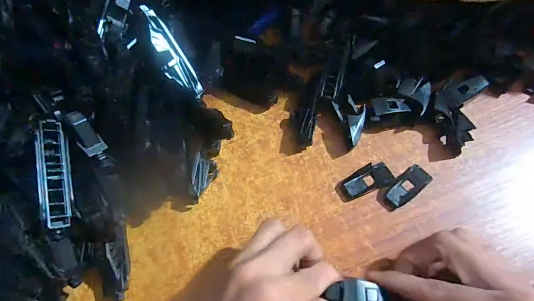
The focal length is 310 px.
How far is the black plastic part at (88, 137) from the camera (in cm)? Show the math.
Edges: (68, 113), (99, 154)
True size: about 3.8 cm
Size in the image = sqrt((99 - 68)^2 + (154 - 113)^2) = 51 px
Depth = focal length * true size / size in the image = 310 * 3.8 / 51 = 23.1 cm
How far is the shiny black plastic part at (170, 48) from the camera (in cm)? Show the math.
Edges: (138, 5), (198, 98)
True size: about 9.1 cm
Size in the image = sqrt((198 - 138)^2 + (98 - 5)^2) = 111 px
Depth = focal length * true size / size in the image = 310 * 9.1 / 111 = 25.4 cm
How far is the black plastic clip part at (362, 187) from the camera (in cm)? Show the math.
Edges: (339, 194), (392, 173)
True size: about 4.6 cm
Size in the image = sqrt((392 - 339)^2 + (194 - 173)^2) = 57 px
Depth = focal length * true size / size in the image = 310 * 4.6 / 57 = 25.0 cm
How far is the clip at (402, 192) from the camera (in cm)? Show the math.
Edges: (387, 204), (424, 170)
True size: about 4.0 cm
Size in the image = sqrt((424 - 387)^2 + (204 - 170)^2) = 50 px
Depth = focal length * true size / size in the image = 310 * 4.0 / 50 = 24.8 cm
